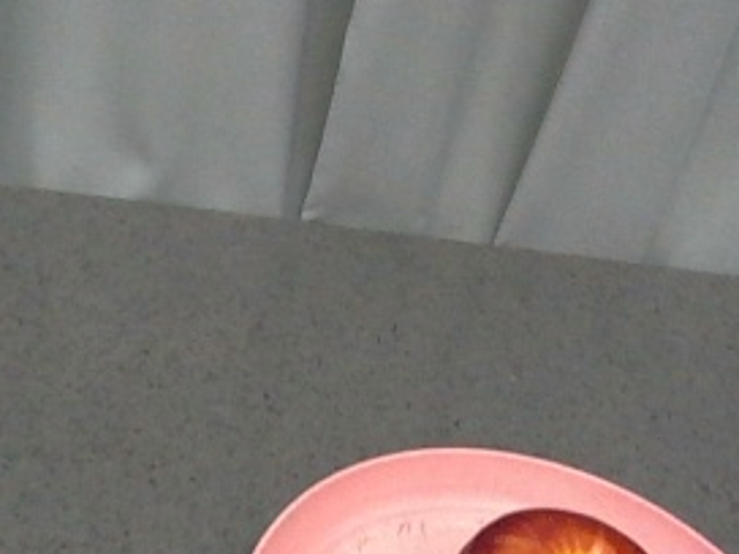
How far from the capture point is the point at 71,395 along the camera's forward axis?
522mm

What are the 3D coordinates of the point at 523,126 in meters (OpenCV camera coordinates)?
(0.091, -0.089, 0.696)

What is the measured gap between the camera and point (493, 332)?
64.1cm

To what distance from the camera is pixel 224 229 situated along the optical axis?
68.6cm

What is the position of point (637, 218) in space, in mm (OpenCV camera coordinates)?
(166, -34, 718)

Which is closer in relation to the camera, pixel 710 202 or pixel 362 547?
pixel 362 547

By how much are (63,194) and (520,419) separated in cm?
32.2

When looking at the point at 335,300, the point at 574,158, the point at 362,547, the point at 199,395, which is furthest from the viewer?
the point at 574,158

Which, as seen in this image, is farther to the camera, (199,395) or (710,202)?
(710,202)

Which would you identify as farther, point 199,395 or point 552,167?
point 552,167

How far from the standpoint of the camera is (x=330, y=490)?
0.46 metres

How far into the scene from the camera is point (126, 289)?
2.001ft

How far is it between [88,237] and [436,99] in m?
0.22

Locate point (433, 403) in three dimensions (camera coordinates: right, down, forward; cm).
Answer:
(3.3, 6.6, 57.0)

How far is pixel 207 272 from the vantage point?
0.64m

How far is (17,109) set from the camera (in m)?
0.67

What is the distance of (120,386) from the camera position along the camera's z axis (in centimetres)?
53.5

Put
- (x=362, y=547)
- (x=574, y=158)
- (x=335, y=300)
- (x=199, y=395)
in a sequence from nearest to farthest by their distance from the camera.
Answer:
(x=362, y=547)
(x=199, y=395)
(x=335, y=300)
(x=574, y=158)

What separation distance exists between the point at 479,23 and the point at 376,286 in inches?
6.32

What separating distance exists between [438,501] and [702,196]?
0.34 metres

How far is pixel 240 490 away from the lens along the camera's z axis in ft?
1.60

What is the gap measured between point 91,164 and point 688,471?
0.40 metres

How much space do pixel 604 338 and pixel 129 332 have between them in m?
0.28
